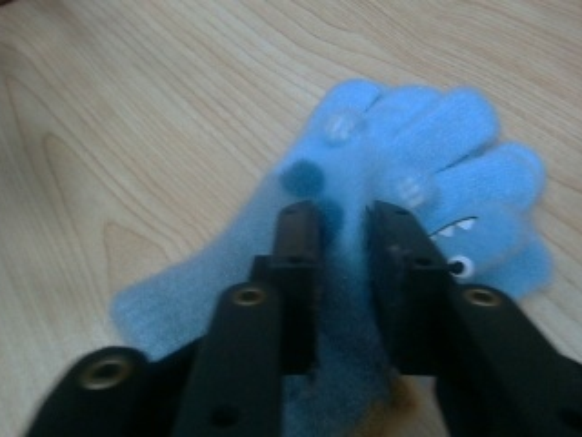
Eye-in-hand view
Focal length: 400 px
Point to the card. No card visible
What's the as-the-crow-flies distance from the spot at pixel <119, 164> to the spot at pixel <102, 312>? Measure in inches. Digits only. 2.3
